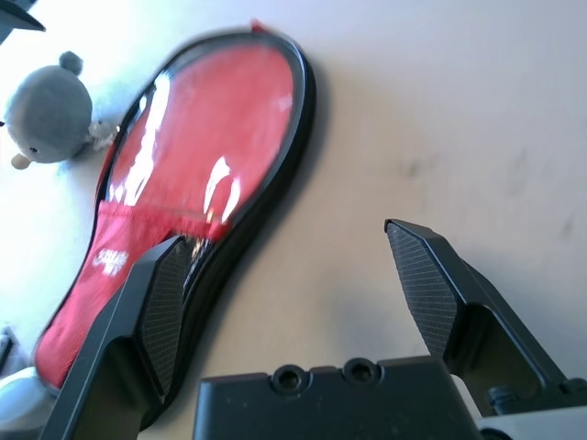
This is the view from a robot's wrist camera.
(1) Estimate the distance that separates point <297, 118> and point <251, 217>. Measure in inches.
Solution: around 2.7 inches
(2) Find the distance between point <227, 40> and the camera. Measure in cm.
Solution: around 30.3 centimetres
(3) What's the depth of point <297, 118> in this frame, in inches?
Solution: around 9.0 inches
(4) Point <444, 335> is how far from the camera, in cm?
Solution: around 9.2 centimetres
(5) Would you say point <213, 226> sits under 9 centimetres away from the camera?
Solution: nope
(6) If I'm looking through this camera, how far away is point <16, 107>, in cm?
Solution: around 30.9 centimetres
